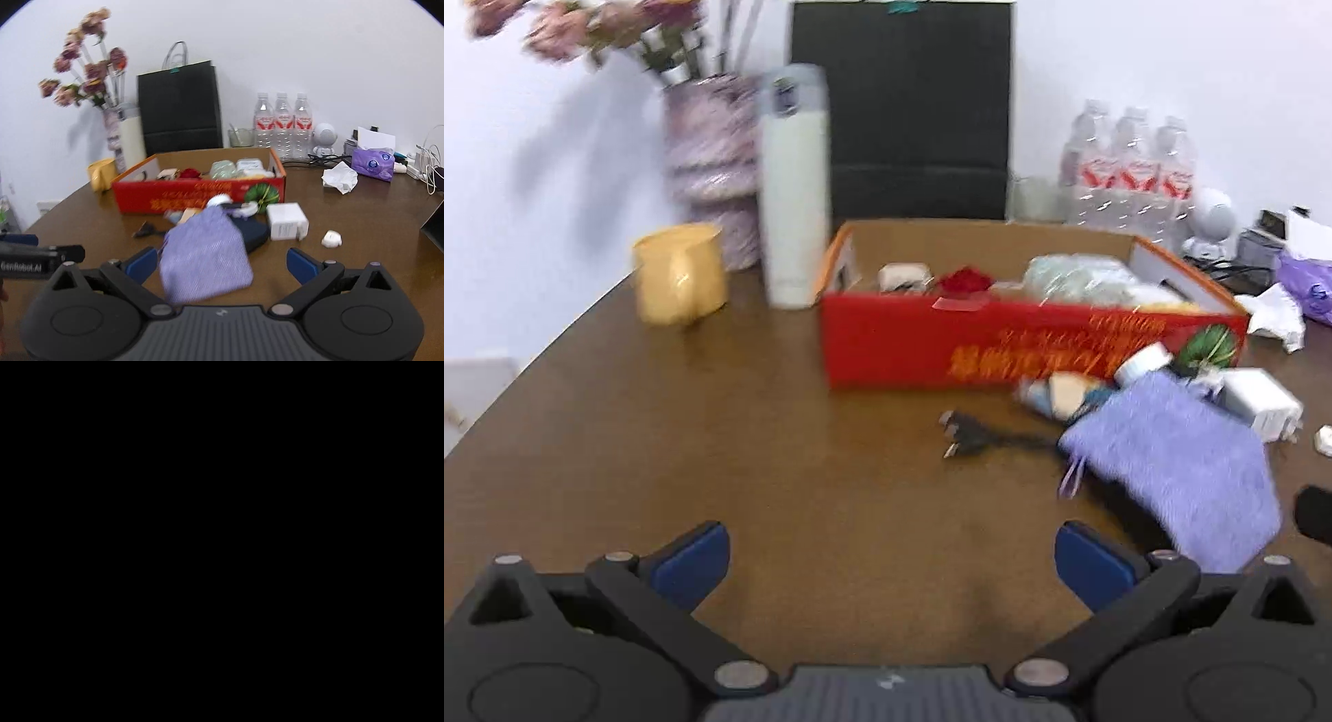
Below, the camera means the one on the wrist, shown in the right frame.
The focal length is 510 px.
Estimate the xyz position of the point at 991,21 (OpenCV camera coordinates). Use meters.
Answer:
(0.112, -0.377, 0.470)

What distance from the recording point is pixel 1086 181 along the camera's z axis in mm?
617

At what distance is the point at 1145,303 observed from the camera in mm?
404

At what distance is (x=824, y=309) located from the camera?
1.091ft

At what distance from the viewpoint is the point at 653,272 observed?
0.449 metres

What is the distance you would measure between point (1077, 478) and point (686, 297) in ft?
1.145

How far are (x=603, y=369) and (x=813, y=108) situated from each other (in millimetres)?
293

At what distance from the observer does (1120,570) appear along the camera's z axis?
9.8 centimetres

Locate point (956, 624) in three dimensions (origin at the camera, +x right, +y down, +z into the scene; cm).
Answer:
(2.9, 11.2, 19.6)

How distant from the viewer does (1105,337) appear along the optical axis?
0.336 m

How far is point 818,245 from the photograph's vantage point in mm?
481

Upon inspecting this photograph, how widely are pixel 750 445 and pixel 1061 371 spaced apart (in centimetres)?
21.7

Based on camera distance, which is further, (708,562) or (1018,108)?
(1018,108)

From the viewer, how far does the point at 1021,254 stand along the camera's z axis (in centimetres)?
54.4

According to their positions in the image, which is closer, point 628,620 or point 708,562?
point 628,620

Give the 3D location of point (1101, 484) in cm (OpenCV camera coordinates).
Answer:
(12.4, 6.9, 27.3)

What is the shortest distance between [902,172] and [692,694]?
0.569 m

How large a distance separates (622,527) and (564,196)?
63.7cm

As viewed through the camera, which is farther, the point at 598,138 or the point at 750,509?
the point at 598,138

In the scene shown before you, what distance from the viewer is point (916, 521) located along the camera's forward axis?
0.830 ft

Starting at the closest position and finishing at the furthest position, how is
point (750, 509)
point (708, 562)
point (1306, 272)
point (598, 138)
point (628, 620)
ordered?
point (628, 620)
point (708, 562)
point (750, 509)
point (1306, 272)
point (598, 138)

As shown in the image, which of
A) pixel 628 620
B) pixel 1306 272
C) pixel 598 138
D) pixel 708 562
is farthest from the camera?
pixel 598 138

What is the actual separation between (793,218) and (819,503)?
289 mm
